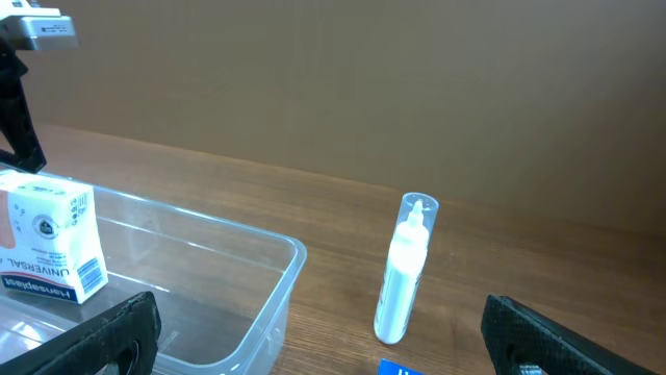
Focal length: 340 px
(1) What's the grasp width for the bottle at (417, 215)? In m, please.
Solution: 0.027m.
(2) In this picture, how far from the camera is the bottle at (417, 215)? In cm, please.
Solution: 26.9cm.
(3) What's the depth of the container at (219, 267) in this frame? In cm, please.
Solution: 30.0cm.
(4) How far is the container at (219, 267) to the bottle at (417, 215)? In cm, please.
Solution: 17.8cm.
